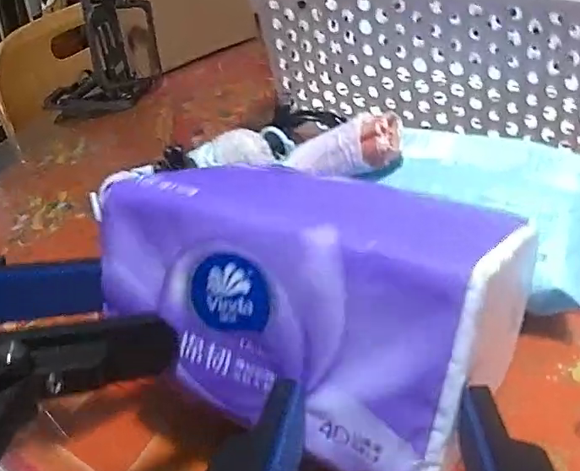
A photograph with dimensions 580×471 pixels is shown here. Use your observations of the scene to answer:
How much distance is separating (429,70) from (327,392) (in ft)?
0.783

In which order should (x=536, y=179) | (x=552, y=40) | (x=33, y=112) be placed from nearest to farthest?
1. (x=536, y=179)
2. (x=552, y=40)
3. (x=33, y=112)

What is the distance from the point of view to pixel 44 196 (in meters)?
0.405

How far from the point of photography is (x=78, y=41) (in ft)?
2.577

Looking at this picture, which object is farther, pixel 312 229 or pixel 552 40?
pixel 552 40

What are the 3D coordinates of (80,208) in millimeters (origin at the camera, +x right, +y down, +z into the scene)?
(-162, -22, 375)

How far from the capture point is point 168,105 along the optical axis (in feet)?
1.742

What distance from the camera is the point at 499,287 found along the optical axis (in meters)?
0.108

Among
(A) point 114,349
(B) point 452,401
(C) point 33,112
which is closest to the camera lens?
(B) point 452,401

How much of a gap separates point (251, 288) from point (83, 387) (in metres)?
0.050

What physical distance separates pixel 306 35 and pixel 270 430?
0.945 ft

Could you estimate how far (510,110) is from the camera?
0.289 metres

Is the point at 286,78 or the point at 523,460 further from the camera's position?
the point at 286,78

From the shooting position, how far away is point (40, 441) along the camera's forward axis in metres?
0.204

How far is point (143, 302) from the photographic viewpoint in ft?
0.498

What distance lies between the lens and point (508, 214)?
135 millimetres

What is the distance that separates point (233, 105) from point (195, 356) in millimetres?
387

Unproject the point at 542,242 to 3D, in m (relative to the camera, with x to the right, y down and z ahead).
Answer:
(0.105, 0.002, 0.199)

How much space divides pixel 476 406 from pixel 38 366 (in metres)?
0.100

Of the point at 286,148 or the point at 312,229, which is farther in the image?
the point at 286,148

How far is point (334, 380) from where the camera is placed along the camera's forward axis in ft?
0.383

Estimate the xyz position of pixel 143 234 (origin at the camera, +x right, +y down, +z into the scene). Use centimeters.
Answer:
(-4.3, -0.1, 14.9)

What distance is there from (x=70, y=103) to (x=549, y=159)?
51.1 cm
